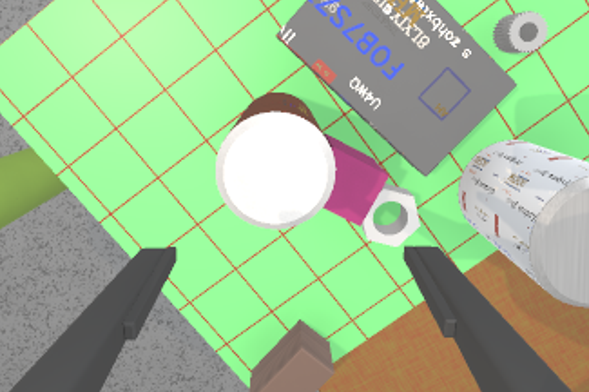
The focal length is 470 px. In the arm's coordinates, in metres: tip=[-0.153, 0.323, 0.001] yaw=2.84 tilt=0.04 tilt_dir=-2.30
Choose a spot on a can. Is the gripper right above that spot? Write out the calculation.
Can: at (276, 164)
Spot straight below the gripper: (287, 180)
Error right in the picture ≈ -0.004 m
Error up in the picture ≈ 0.007 m
Picture right, in the arm's axes = (cos(yaw), sin(yaw)) = (cos(2.84), sin(2.84)) = (-0.955, 0.297)
Picture up, in the arm's axes = (-sin(yaw), cos(yaw)) = (-0.297, -0.955)
Move = error right * picture right + error up * picture up = -0.004 * (-0.955, 0.297) + 0.007 * (-0.297, -0.955) = (0.002, -0.008) m
Goal = tip + move = (-0.153, 0.323) + (0.002, -0.008) = (-0.151, 0.315) m
Length of the move = sqrt(0.002^2 + (-0.008)^2) = 0.008 m
Lined up (within 0.02 m)? 0.008 < 0.02, so yes
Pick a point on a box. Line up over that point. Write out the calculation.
Box: at (395, 55)
Spot straight below the gripper: (287, 180)
Error right in the picture ≈ 0.069 m
Error up in the picture ≈ 0.054 m
Picture right, in the arm's axes = (cos(yaw), sin(yaw)) = (cos(2.84), sin(2.84)) = (-0.955, 0.297)
Picture up, in the arm's axes = (-sin(yaw), cos(yaw)) = (-0.297, -0.955)
Move = error right * picture right + error up * picture up = 0.069 * (-0.955, 0.297) + 0.054 * (-0.297, -0.955) = (-0.082, -0.031) m
Goal = tip + move = (-0.153, 0.323) + (-0.082, -0.031) = (-0.235, 0.292) m
Length of the move = sqrt((-0.082)^2 + (-0.031)^2) = 0.088 m
Already lined up (within 0.02 m)? 0.088 >= 0.02, so no
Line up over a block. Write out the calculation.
Block: at (354, 182)
Spot straight below the gripper: (287, 180)
Error right in the picture ≈ 0.042 m
Error up in the picture ≈ -0.021 m
Picture right, in the arm's axes = (cos(yaw), sin(yaw)) = (cos(2.84), sin(2.84)) = (-0.955, 0.297)
Picture up, in the arm's axes = (-sin(yaw), cos(yaw)) = (-0.297, -0.955)
Move = error right * picture right + error up * picture up = 0.042 * (-0.955, 0.297) + (-0.021) * (-0.297, -0.955) = (-0.034, 0.033) m
Goal = tip + move = (-0.153, 0.323) + (-0.034, 0.033) = (-0.187, 0.356) m
Length of the move = sqrt((-0.034)^2 + 0.033^2) = 0.047 m
Already lined up (within 0.02 m)? 0.047 >= 0.02, so no
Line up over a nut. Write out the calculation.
Nut: at (399, 224)
Spot straight below the gripper: (287, 180)
Error right in the picture ≈ 0.083 m
Error up in the picture ≈ -0.065 m
Picture right, in the arm's axes = (cos(yaw), sin(yaw)) = (cos(2.84), sin(2.84)) = (-0.955, 0.297)
Picture up, in the arm's axes = (-sin(yaw), cos(yaw)) = (-0.297, -0.955)
Move = error right * picture right + error up * picture up = 0.083 * (-0.955, 0.297) + (-0.065) * (-0.297, -0.955) = (-0.060, 0.087) m
Goal = tip + move = (-0.153, 0.323) + (-0.060, 0.087) = (-0.213, 0.410) m
Length of the move = sqrt((-0.060)^2 + 0.087^2) = 0.106 m
Already lined up (within 0.02 m)? 0.106 >= 0.02, so no
